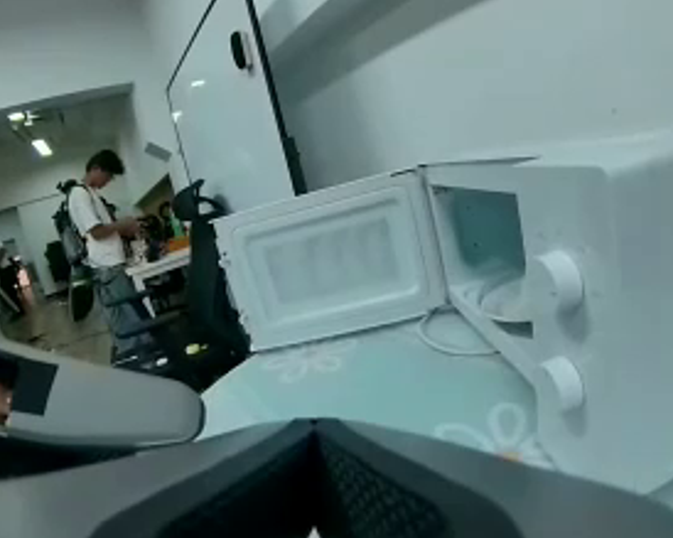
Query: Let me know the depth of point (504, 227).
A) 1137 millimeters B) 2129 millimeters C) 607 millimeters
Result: C)
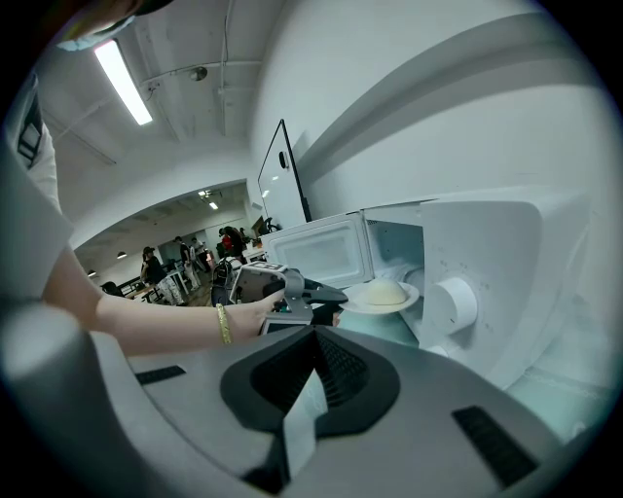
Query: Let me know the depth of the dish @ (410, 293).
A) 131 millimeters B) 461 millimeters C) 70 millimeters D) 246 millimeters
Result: D)
